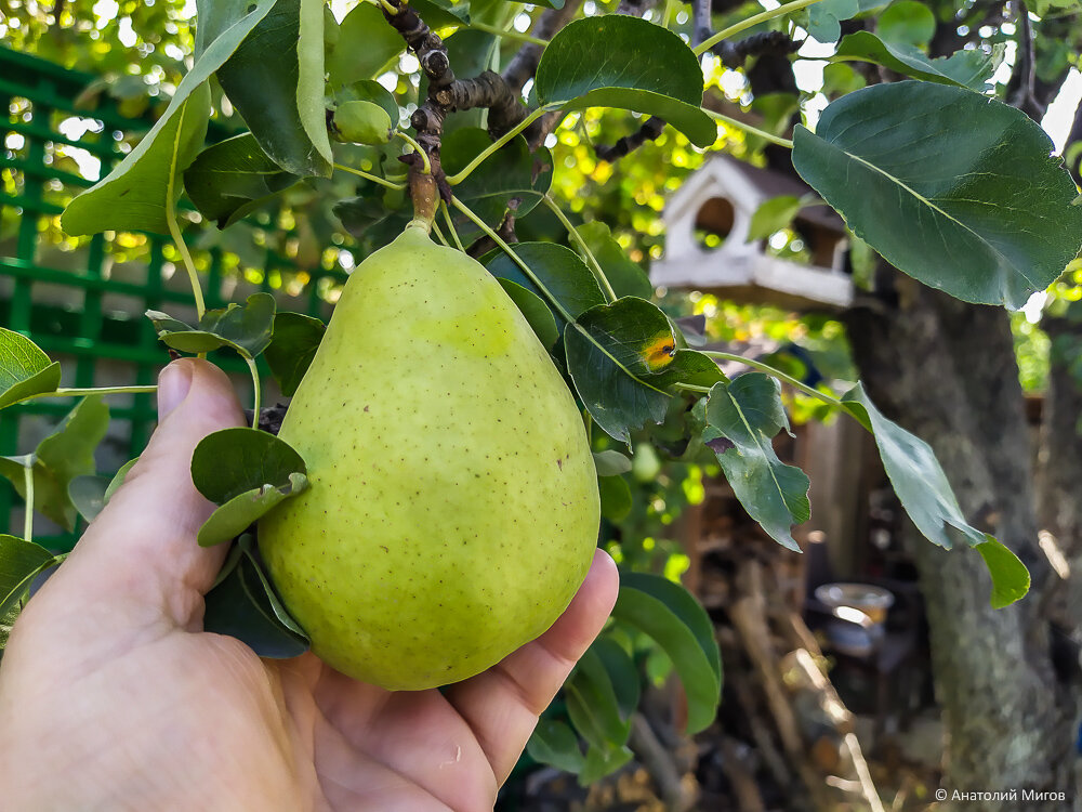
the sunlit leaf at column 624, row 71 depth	263 mm
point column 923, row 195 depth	276 mm
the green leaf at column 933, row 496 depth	301 mm
